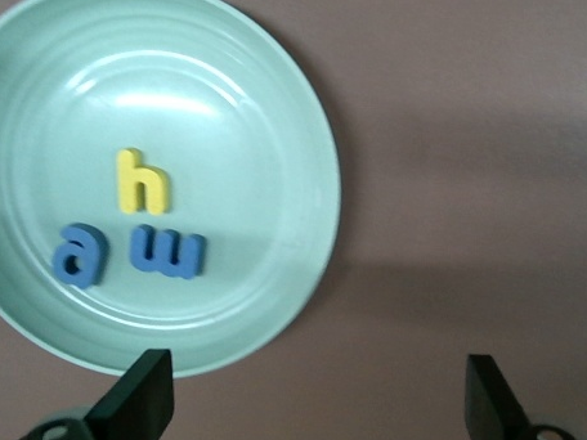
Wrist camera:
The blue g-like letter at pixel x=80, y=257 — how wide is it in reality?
The real-world width of the blue g-like letter at pixel x=80, y=257 is close to 2.6 cm.
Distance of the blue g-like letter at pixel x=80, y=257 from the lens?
The distance between the lens and the blue g-like letter at pixel x=80, y=257 is 26.6 cm.
